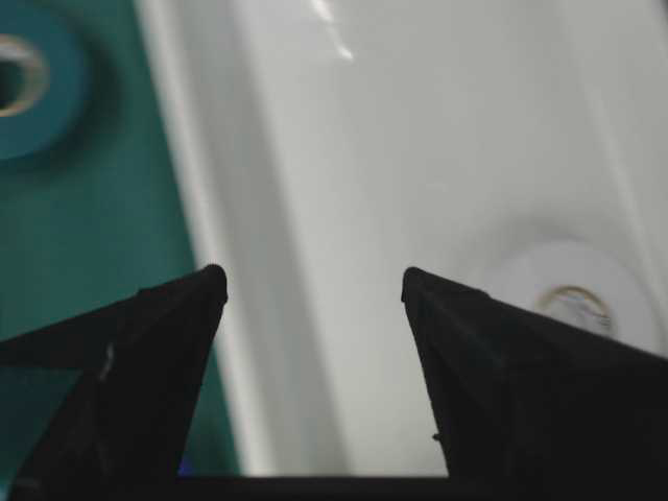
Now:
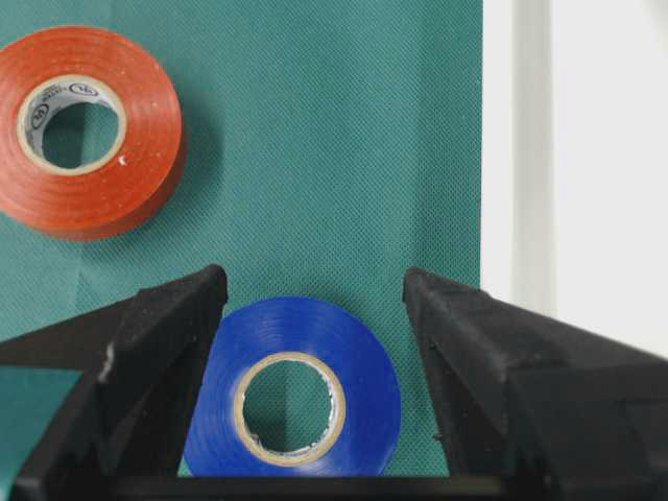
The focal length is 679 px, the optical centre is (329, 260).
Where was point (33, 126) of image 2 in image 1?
out of view
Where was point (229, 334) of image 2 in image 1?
hidden
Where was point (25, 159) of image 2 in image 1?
out of view
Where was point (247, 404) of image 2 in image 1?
out of view
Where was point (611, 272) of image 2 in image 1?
[365, 316]
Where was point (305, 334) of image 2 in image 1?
hidden
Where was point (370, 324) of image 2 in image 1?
hidden
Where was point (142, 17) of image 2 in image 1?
out of view
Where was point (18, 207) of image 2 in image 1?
out of view
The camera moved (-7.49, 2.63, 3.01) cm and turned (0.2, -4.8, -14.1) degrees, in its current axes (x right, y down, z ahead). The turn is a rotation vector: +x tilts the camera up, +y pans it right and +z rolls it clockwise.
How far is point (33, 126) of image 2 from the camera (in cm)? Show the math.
In image 1: out of view, so can't triangulate
Depth ≈ 23.9 cm
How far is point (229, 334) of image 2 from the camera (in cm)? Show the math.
In image 1: hidden, so can't triangulate
Depth ≈ 22.5 cm
